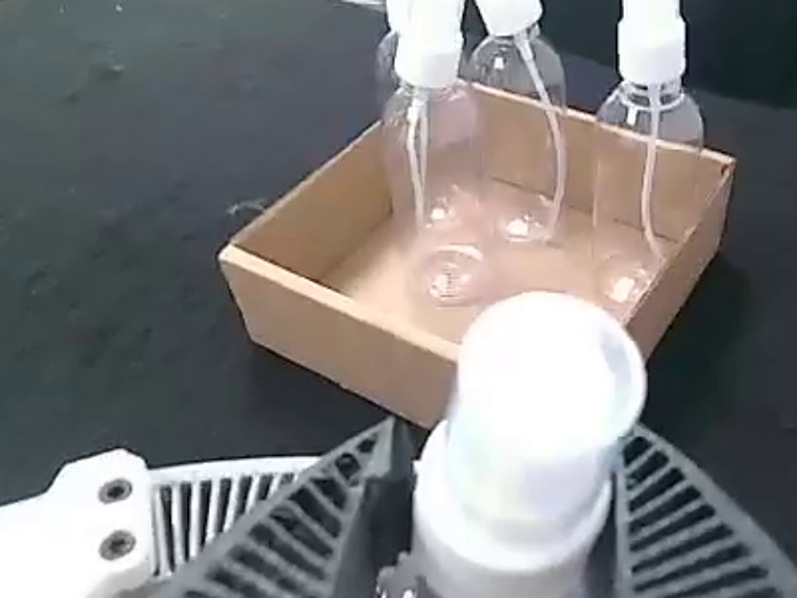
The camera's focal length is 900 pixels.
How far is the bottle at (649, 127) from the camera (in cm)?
32.6
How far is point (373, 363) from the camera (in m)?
0.313
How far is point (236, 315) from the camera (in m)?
0.373
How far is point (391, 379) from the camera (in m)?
0.313
